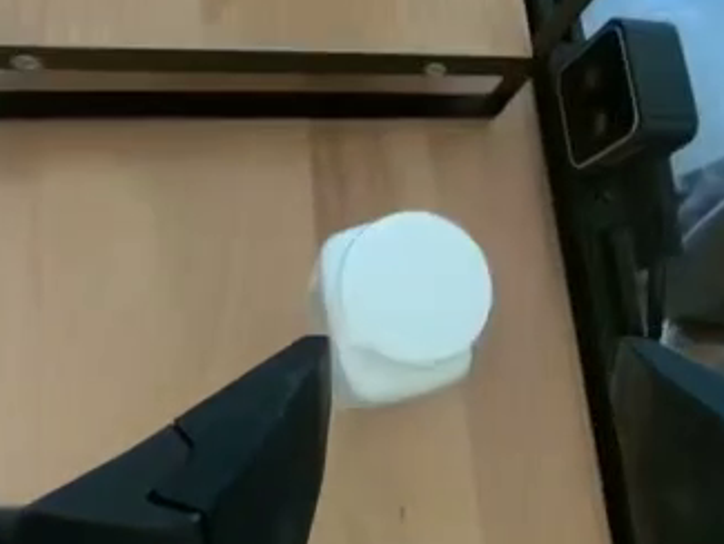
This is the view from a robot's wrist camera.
Which is closer to where the photo was taken from, the white medicine bottle at (404,299) or the point at (192,348)?
It looks like the white medicine bottle at (404,299) is nearer.
Which is closer to where the photo was taken from, the point at (678,406) or the point at (105,348)?
It looks like the point at (678,406) is nearer.
Which is closer to where the photo was taken from, the point at (116,489) or the point at (484,422)?
It looks like the point at (116,489) is nearer.
19 centimetres — is the point at (94,103) closer than that to the camera?
no
